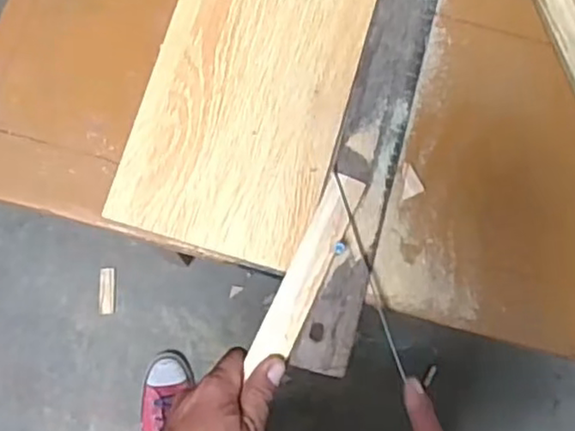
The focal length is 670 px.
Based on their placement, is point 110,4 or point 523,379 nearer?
point 110,4

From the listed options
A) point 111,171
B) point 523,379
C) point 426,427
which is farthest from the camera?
point 523,379

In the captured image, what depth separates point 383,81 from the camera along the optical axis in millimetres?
537

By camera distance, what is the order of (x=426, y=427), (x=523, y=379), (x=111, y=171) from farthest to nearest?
(x=523, y=379) > (x=111, y=171) > (x=426, y=427)

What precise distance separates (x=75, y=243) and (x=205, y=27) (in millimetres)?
865

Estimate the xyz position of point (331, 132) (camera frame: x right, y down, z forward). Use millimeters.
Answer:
(35, -66, 528)

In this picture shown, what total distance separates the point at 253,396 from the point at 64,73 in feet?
0.969

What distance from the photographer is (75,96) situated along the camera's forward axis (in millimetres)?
533

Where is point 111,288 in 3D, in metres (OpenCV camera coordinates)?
(-0.343, 0.141, 1.297)

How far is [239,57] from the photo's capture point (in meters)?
0.534

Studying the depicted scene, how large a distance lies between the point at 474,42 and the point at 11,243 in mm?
1034

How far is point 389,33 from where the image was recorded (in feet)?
1.776

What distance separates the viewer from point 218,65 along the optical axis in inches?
20.97

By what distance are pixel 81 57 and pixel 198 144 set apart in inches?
4.87

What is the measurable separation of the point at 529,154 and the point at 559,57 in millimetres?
89

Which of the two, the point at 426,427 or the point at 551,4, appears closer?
the point at 426,427

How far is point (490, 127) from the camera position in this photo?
0.548 m

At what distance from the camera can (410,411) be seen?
0.475 m

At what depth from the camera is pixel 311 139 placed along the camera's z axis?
1.727ft

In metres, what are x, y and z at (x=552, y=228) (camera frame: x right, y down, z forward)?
(0.211, 0.010, 0.537)

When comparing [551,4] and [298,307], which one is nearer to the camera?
[298,307]

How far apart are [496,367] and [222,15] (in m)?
0.982

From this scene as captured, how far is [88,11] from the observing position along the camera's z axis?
0.545 meters
